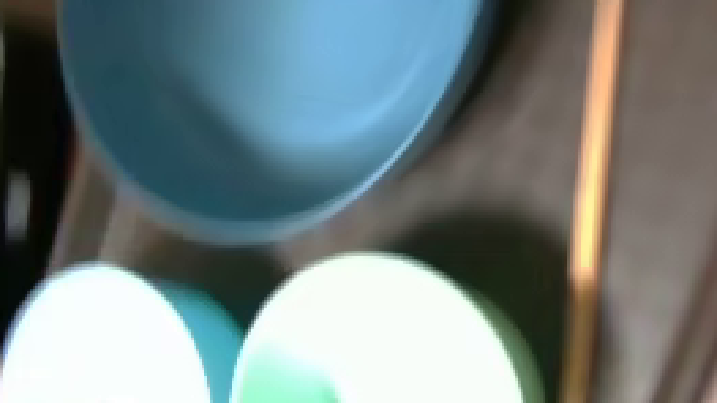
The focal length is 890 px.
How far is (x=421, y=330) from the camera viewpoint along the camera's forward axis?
335mm

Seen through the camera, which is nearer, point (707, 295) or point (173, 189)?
point (707, 295)

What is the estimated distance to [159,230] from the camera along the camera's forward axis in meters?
0.427

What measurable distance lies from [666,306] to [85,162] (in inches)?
11.34

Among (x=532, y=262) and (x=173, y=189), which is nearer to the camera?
(x=532, y=262)

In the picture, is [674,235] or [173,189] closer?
[674,235]

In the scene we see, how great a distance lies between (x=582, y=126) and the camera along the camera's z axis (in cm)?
31.3

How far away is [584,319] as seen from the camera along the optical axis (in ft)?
1.009

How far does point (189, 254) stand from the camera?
41.6 centimetres

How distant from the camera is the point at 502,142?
13.00 inches

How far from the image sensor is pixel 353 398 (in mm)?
354

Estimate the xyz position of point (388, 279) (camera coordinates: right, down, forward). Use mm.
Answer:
(12, 27, 311)

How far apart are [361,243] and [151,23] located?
0.449ft

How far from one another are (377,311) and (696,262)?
0.118 m

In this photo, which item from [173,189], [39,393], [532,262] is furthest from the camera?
[39,393]

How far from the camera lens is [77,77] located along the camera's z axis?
38.9 cm

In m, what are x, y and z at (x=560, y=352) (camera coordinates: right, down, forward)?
(0.074, 0.055, 0.314)

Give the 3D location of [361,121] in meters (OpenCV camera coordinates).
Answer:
(0.003, -0.032, 0.359)

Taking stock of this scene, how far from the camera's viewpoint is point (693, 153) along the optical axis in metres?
0.289

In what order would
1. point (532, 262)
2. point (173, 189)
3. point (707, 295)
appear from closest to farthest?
1. point (707, 295)
2. point (532, 262)
3. point (173, 189)

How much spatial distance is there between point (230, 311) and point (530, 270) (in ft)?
0.472

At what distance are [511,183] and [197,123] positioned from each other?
0.143 meters

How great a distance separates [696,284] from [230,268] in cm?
20.4
